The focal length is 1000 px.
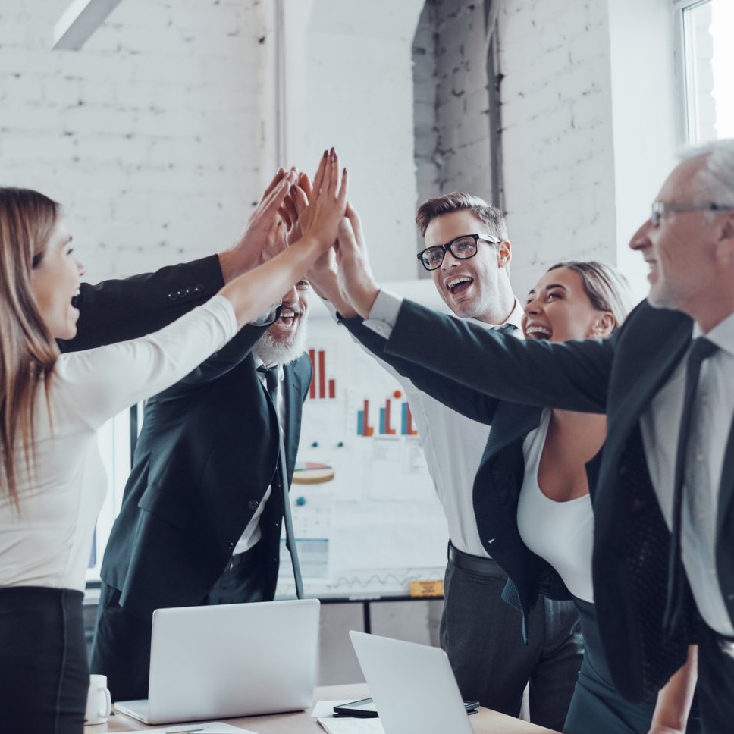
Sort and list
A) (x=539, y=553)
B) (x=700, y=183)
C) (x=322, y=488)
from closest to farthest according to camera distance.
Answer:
1. (x=700, y=183)
2. (x=539, y=553)
3. (x=322, y=488)

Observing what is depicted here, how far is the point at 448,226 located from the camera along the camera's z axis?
2618 mm

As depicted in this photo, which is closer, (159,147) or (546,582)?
(546,582)

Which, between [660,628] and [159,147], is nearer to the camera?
[660,628]

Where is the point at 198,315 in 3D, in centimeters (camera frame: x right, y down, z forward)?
(-27, -8, 161)

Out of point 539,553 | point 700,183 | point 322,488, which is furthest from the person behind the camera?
point 322,488

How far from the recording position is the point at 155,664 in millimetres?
1862

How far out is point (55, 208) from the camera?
155 centimetres

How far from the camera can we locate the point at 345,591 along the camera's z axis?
134 inches

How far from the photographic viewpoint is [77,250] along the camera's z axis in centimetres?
362

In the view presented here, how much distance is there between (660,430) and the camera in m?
1.50

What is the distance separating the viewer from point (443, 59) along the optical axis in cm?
405

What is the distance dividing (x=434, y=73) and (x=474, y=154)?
1.53ft

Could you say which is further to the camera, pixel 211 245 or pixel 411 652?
pixel 211 245

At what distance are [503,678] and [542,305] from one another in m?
0.81

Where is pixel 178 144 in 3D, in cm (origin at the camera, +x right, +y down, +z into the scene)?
(-72, -85, 380)

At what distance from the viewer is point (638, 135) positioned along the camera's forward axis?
123 inches

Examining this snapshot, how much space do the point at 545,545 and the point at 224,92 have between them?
2.60 m

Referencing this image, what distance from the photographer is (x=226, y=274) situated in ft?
7.26

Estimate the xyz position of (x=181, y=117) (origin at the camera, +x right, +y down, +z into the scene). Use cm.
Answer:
(-71, -95, 381)

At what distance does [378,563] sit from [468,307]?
1204 mm

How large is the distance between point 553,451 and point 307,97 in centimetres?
213

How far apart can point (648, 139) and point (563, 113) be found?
34cm
